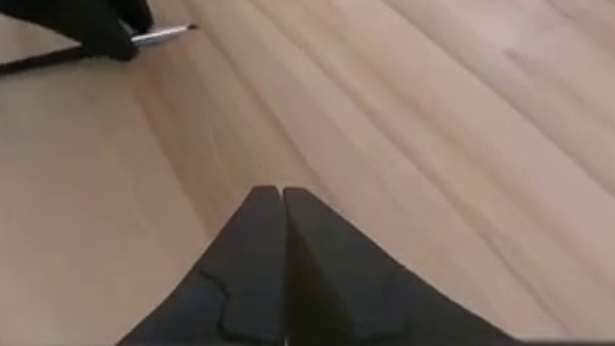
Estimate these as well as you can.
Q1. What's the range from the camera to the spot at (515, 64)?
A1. The spot at (515, 64) sits about 0.31 m away.

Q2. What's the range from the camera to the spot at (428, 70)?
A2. The spot at (428, 70) sits about 0.31 m away.

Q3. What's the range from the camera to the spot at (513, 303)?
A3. The spot at (513, 303) sits about 0.24 m away.

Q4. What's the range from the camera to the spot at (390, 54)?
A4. The spot at (390, 54) sits about 0.31 m away.

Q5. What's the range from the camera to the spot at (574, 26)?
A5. The spot at (574, 26) sits about 0.33 m away.

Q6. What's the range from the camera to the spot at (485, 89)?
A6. The spot at (485, 89) sits about 0.30 m away.

